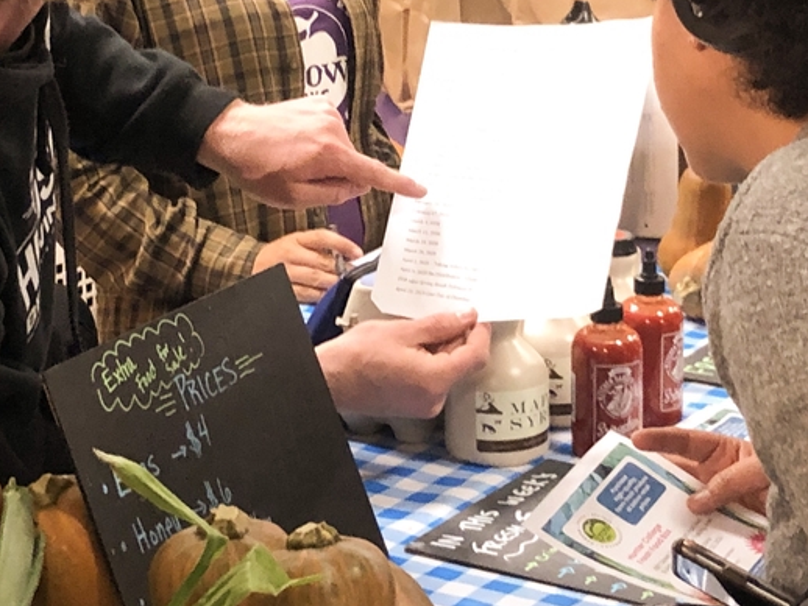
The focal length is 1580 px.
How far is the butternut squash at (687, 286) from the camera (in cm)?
182.8
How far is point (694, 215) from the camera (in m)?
1.89
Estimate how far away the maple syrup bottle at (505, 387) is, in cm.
149.6
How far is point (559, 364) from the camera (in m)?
1.59
